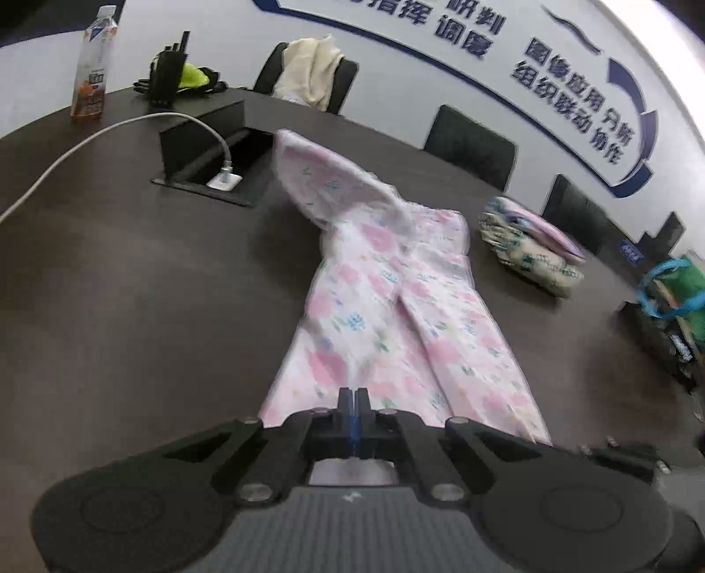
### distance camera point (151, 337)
about 16.4 cm

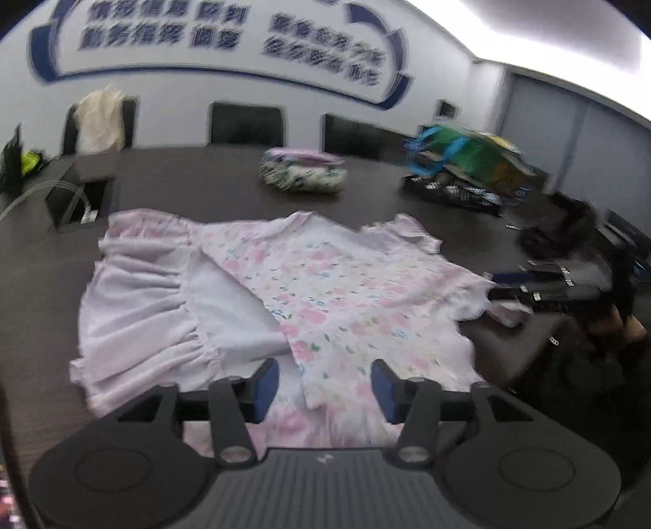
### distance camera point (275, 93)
about 212.4 cm

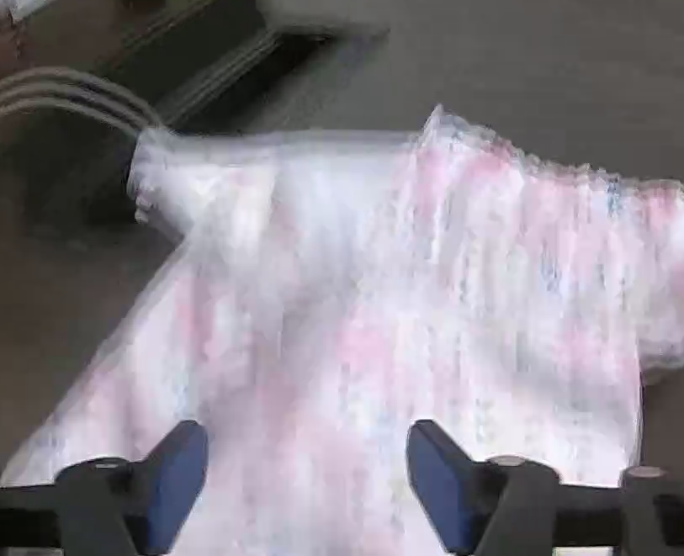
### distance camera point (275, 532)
about 19.8 cm

